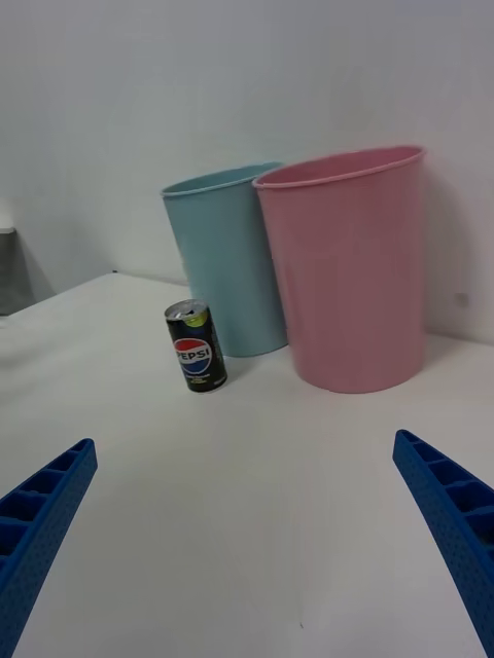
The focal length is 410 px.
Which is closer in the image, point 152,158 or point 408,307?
point 408,307

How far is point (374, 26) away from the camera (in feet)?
1.30

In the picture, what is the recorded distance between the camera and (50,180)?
107.9cm

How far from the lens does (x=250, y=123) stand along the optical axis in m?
0.55

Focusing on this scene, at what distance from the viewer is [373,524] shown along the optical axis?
0.29 meters

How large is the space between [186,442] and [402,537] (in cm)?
22.0

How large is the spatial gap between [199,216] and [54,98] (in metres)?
0.67

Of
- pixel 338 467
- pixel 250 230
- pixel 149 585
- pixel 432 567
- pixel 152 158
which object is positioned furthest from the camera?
pixel 152 158

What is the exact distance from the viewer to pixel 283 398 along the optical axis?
0.45 meters

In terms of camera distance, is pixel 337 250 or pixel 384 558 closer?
pixel 384 558

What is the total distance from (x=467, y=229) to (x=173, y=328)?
33.2 cm

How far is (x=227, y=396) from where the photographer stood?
0.47 m

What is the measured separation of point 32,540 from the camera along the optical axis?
92mm

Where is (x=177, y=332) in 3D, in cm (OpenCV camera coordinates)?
(-7.2, 0.0, 45.1)

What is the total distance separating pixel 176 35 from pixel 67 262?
86.3 cm

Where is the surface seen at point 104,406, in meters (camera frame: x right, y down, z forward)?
(-0.174, 0.094, 0.508)

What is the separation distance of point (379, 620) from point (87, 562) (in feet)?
0.71

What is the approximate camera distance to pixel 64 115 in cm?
88.2

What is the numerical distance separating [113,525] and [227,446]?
12.2 centimetres

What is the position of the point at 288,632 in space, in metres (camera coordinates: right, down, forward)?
(0.028, 0.183, 0.242)

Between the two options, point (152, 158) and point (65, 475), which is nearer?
point (65, 475)

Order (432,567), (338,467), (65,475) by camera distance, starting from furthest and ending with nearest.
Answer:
(338,467) → (432,567) → (65,475)

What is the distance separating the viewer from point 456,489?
0.346 ft
